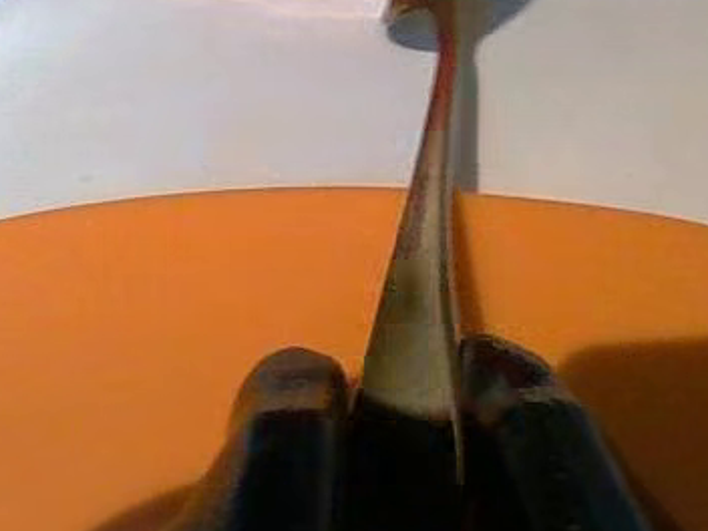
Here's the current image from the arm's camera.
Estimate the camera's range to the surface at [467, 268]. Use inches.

Roughly 4.5 inches from the viewpoint.

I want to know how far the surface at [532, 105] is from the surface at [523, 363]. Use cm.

About 8.1 centimetres, straight-line.

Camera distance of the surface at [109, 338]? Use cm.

Close to 11.8 centimetres.

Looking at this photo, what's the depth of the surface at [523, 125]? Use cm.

The depth is 15.9 centimetres.

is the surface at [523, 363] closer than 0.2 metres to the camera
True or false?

True.

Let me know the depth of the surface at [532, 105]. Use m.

Roughly 0.163 metres.

